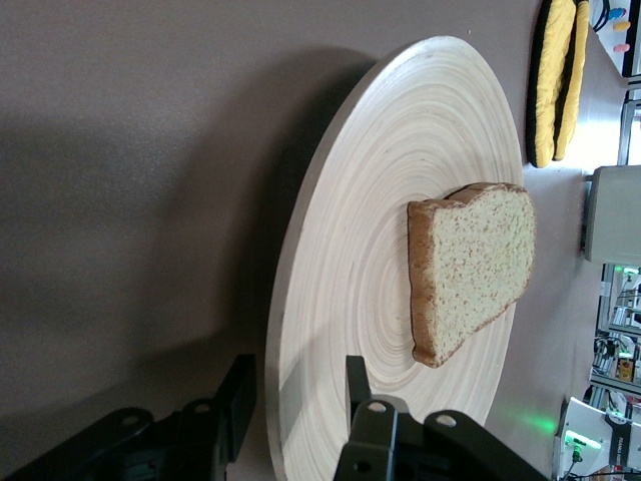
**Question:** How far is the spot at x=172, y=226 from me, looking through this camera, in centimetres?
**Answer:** 14.5 cm.

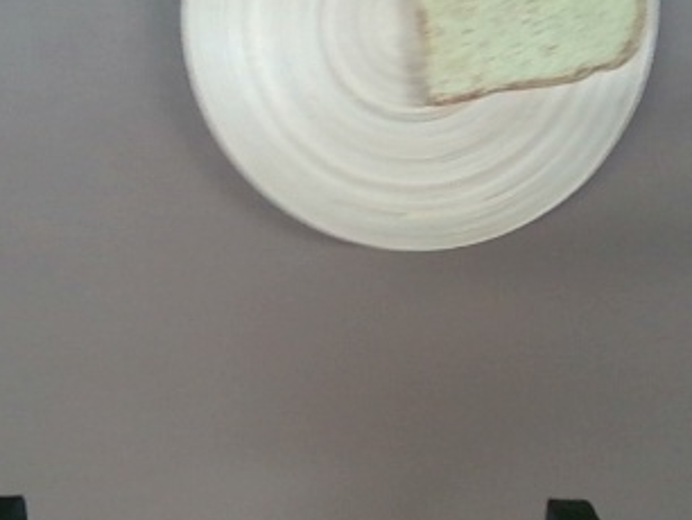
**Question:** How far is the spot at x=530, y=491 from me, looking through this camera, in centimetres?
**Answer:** 67.7 cm.

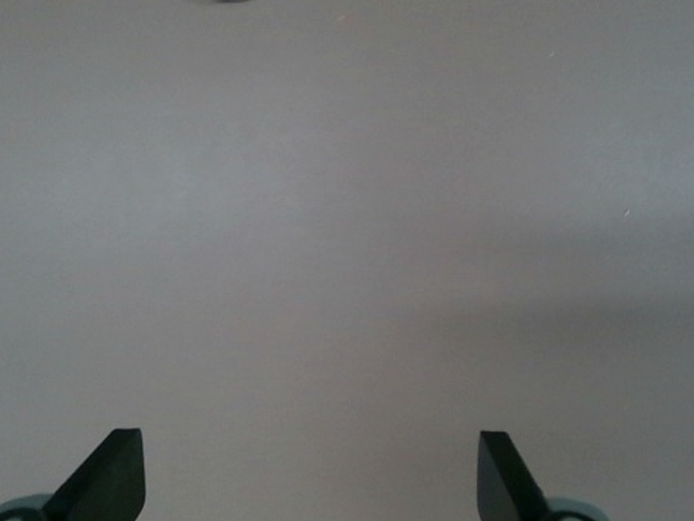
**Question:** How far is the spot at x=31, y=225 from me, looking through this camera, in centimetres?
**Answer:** 61.2 cm.

